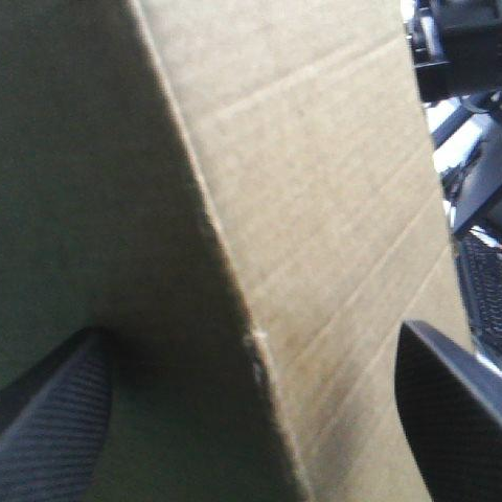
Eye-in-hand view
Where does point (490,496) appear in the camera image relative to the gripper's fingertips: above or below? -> below
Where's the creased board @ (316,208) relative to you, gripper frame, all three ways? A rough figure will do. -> 1 centimetre right, then 3 centimetres up, then 1 centimetre forward
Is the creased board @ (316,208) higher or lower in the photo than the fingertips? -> higher
